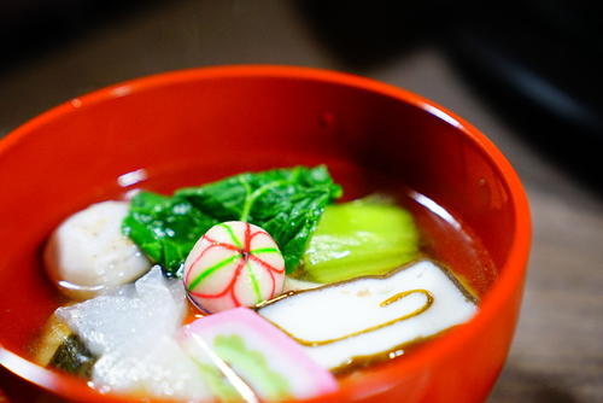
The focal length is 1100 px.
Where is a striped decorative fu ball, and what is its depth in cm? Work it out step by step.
Pixel: (233, 267)
Endpoints: (185, 284), (280, 252)
Apparent size = √((280 - 185)² + (284 - 252)²) = 100 px
True size ≈ 2.1 cm
Distance from the camera = focal length · true size / apparent size = 1100 · 2.1 / 100 = 23.1 cm
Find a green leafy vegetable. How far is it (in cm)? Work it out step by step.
Pixel: (230, 203)
Endpoints: (124, 232), (339, 193)
Apparent size = √((339 - 124)² + (232 - 193)²) = 219 px
True size ≈ 5.2 cm
Distance from the camera = focal length · true size / apparent size = 1100 · 5.2 / 219 = 26.1 cm
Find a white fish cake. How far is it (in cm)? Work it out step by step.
Pixel: (372, 314)
Endpoints: (270, 321), (470, 297)
Apparent size = √((470 - 270)² + (321 - 297)²) = 201 px
True size ≈ 4.1 cm
Distance from the camera = focal length · true size / apparent size = 1100 · 4.1 / 201 = 22.4 cm
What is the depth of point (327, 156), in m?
0.29
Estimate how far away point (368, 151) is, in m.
0.28
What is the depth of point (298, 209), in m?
0.26
